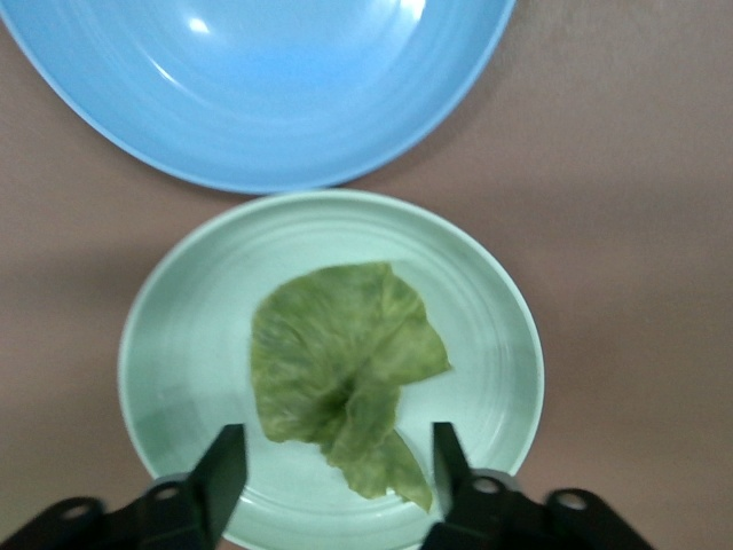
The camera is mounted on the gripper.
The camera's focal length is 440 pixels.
Operator: Any idea how far pixel (195,257) is from pixel (544,504) (cm)?
Robot: 15.6 cm
Operator: Compute the depth difference, pixel (53,260) minus pixel (493,37). Report lengths in cm.
Robot: 4.8 cm
Operator: Estimate the depth separation of pixel (614,347) relative to pixel (544,504). Report lengths in cm.
Robot: 12.6 cm
Operator: Does the camera see pixel (195,257) at a greater distance than pixel (701,371)?
Robot: no
Operator: Camera-to-pixel (638,165) range (cm)?
Robot: 20.7 cm
Operator: Pixel (493,37) to pixel (638,165), how far (cm)?
Robot: 9.6 cm
